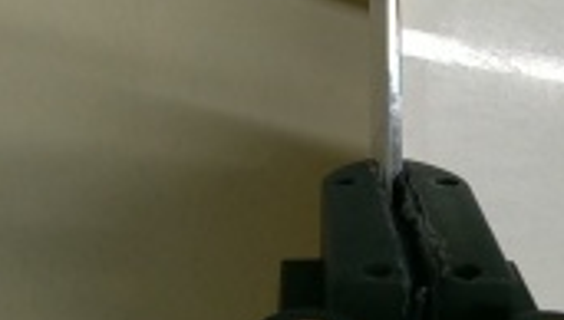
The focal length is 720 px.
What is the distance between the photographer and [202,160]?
16.7cm

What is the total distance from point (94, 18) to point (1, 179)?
44 mm

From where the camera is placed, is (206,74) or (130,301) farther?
(206,74)

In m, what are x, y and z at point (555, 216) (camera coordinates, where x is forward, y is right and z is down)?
(0.132, 0.052, 0.011)

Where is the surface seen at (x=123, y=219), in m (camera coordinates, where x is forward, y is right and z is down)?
(0.152, -0.033, 0.012)

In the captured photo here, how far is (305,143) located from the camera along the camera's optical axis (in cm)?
18.5

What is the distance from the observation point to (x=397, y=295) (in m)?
0.074

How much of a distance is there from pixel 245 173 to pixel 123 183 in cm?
3.1

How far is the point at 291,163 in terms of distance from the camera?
18.1cm

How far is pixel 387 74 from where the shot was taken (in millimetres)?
96

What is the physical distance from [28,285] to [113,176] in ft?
0.095

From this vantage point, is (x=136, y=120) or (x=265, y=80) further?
(x=265, y=80)

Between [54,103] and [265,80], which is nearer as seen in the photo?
[54,103]

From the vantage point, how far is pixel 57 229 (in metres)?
0.144

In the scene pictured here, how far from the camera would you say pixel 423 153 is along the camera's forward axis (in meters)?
0.120

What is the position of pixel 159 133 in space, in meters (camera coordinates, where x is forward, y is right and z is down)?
(0.163, -0.027, -0.006)

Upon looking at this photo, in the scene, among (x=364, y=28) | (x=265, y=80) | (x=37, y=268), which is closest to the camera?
(x=37, y=268)

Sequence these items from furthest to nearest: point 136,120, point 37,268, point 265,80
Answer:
1. point 265,80
2. point 136,120
3. point 37,268

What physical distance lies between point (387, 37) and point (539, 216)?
2.11 inches

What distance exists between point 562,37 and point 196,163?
0.085m

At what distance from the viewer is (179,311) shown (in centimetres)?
15.1

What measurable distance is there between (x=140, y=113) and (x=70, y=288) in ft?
0.139

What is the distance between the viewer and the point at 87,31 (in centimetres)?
16.3
